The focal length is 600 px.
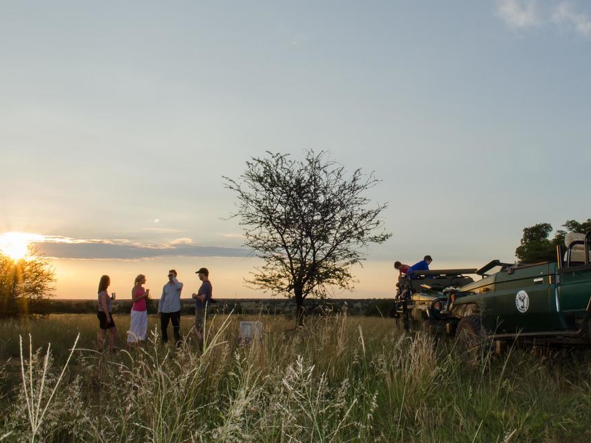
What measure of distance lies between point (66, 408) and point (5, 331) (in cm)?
1216

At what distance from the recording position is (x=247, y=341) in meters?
10.1

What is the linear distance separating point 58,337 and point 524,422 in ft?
45.0

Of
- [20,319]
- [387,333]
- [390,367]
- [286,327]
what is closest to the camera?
[390,367]

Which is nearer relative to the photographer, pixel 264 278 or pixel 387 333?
pixel 387 333

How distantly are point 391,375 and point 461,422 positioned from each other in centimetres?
170

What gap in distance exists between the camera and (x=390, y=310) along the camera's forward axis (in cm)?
3021

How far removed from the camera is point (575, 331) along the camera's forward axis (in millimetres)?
7691

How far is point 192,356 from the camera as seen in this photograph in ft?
15.5

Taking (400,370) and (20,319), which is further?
(20,319)

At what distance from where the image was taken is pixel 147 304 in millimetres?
15126

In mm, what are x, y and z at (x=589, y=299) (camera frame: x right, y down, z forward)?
(3675, 979, 7313)

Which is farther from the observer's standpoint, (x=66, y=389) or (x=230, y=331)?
(x=230, y=331)

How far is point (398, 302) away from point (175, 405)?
31.7 feet

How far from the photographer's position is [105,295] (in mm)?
13807

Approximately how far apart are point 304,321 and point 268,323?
1.09 metres

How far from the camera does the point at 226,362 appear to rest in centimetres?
729

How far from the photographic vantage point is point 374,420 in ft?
18.4

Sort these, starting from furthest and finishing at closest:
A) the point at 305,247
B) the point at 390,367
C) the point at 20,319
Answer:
the point at 20,319 > the point at 305,247 > the point at 390,367

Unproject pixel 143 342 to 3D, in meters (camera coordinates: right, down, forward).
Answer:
(-3.62, 2.89, 14.92)

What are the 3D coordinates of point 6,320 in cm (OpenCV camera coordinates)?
(-1203, 412, 2649)

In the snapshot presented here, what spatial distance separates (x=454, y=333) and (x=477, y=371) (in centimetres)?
414

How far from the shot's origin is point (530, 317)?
8440 mm
